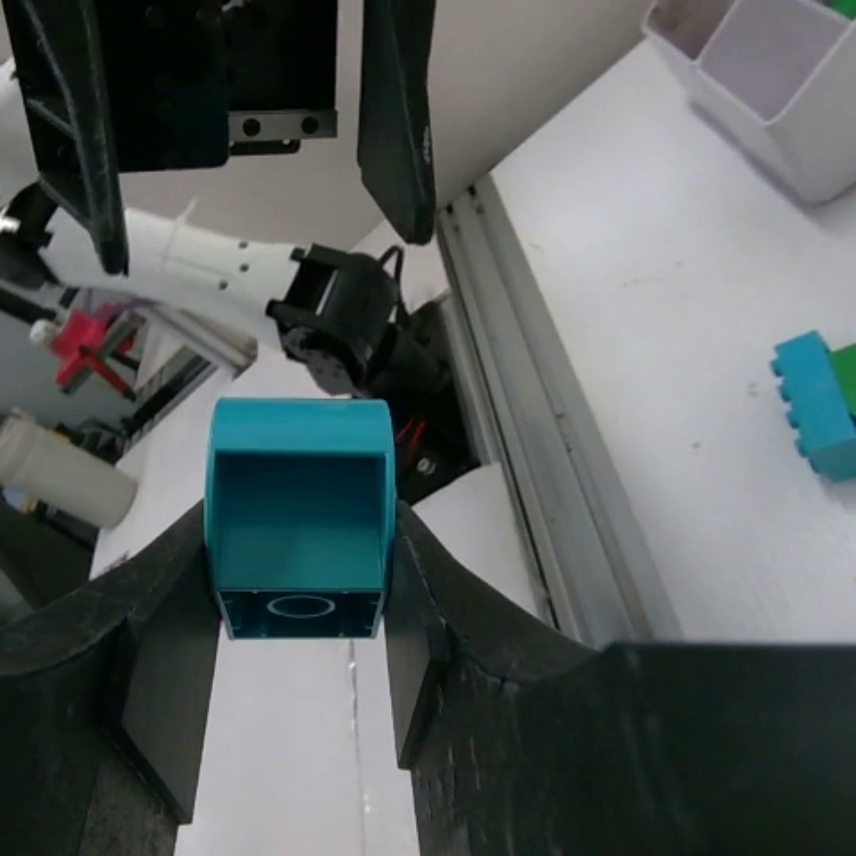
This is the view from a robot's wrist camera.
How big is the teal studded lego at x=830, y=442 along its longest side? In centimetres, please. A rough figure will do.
around 7 cm
